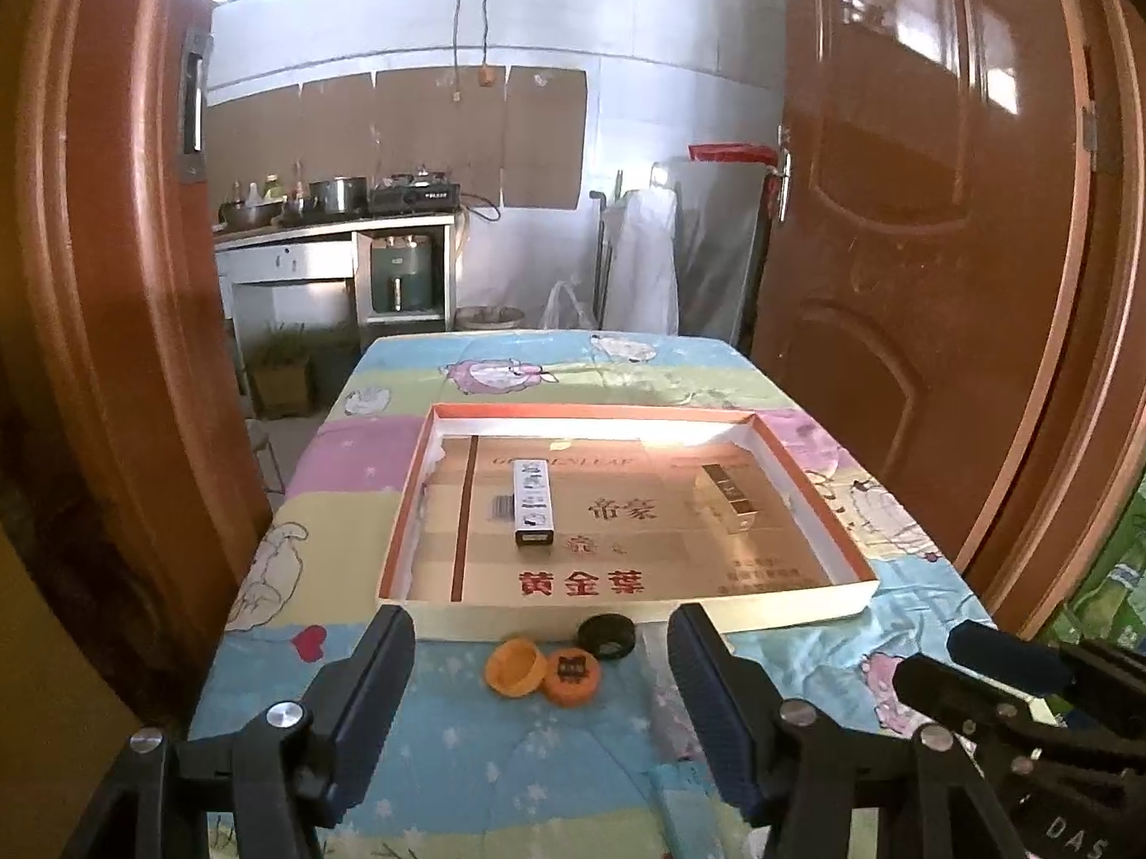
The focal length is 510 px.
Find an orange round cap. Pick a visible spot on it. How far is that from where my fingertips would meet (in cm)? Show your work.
Where the fingertips would meet: at (542, 613), depth ≈ 13.1 cm
Orange round cap: at (573, 669), depth ≈ 24.1 cm
Forward = object depth − fingertip depth = 24.1 − 13.1 = 11.0 cm
Right of the fingertips ≈ 1.5 cm
Down from the fingertips ≈ 5.9 cm
Distance = √(forward² + right² + down²) = √(11.0² + 1.5² + 5.9²) = 12.6 cm
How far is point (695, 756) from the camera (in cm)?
20.0
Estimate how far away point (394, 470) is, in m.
0.397
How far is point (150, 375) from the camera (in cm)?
19.9
